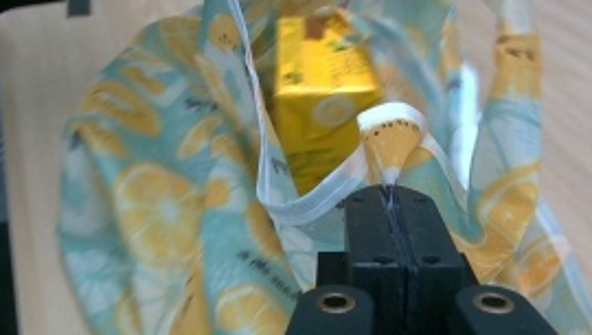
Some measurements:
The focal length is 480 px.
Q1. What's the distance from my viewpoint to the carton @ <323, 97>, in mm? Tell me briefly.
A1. The estimated depth of the carton @ <323, 97> from the camera is 180 millimeters.

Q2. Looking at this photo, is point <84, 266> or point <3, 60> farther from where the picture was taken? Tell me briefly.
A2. Of point <84, 266> and point <3, 60>, the more remote from the camera is point <3, 60>.

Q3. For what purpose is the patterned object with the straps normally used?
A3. Carrying items

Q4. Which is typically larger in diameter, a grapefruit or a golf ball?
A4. A grapefruit is typically larger in diameter than a golf ball.

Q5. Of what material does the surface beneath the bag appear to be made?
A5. The surface appears to be made of wood or a wood-effect material.

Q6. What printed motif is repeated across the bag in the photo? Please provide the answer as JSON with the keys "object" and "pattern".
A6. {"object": "bag", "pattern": "citrus fruit slices"}

